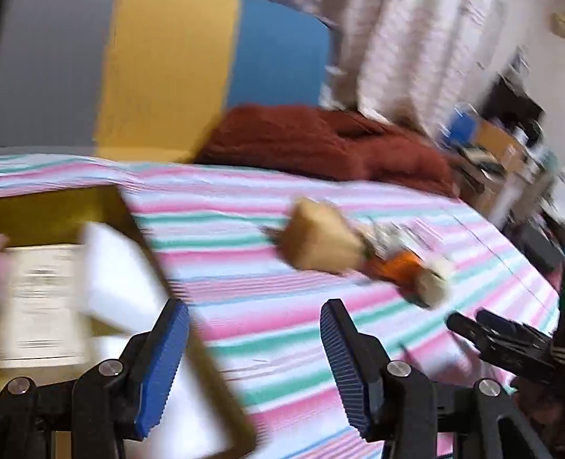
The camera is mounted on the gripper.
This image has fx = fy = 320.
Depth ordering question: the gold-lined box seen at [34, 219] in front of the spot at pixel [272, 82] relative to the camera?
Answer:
yes
